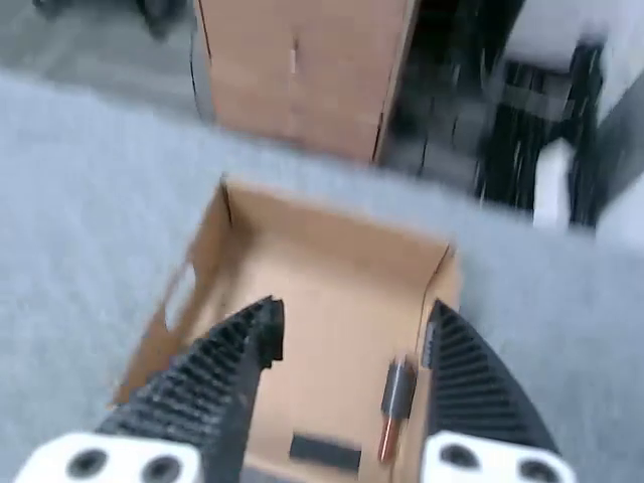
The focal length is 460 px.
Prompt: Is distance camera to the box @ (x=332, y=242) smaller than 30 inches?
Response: yep

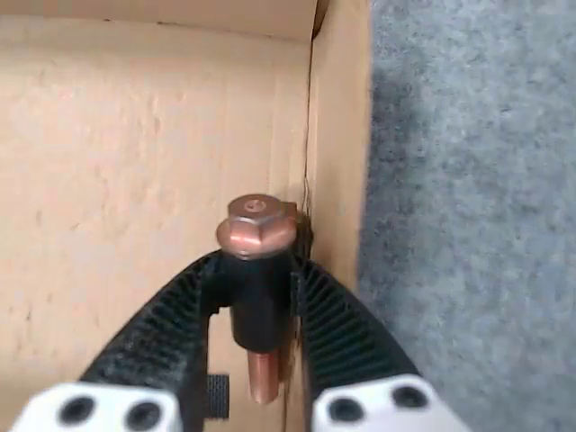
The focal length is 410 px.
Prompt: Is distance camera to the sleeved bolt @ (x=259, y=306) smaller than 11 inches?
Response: yep

